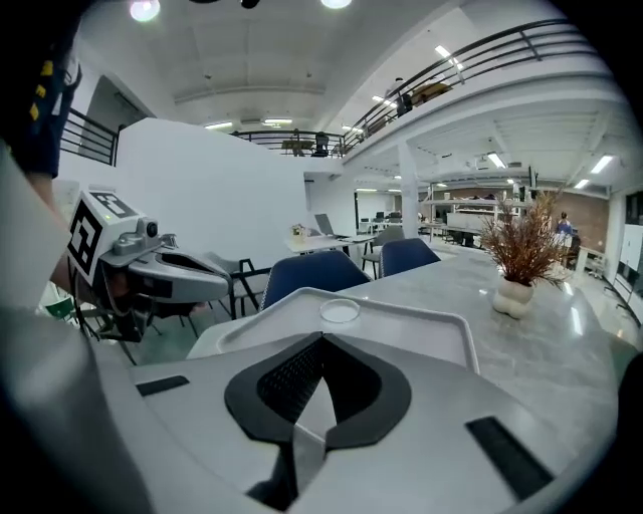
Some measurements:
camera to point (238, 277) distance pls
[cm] Point (238, 277) has a depth from the camera of 105.6 cm.
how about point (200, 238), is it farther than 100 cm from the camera yes
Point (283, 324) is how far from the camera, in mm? From the viewpoint of this photo, point (283, 324) is 296 mm away.
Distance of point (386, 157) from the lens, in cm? From the lens, point (386, 157) is about 331.2 cm away.
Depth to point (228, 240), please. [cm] The z-distance from the camera to point (228, 240) is 254.5 cm.
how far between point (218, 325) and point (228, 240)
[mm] The actual distance between point (218, 325) and point (228, 240) is close to 2718 mm.
